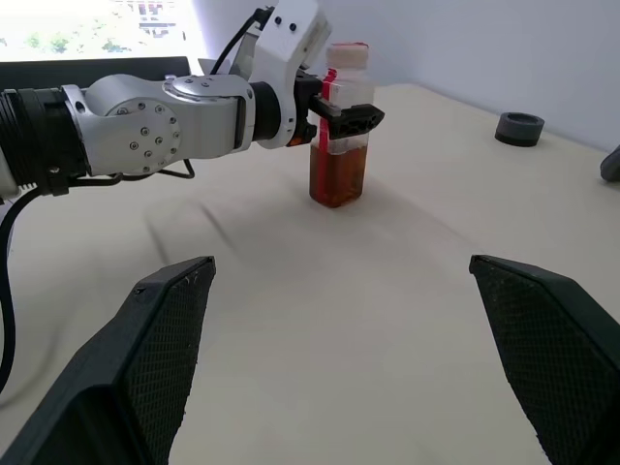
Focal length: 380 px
Input: Judging by the image, which way, down or up, should the white cap at column 352, row 53 go to reach the bottle?
A) up
B) down
Output: B
Input: Is the 4.9 centimetres finger gap too small to fit the white cap at column 352, row 53?
A) Yes
B) No
Output: B
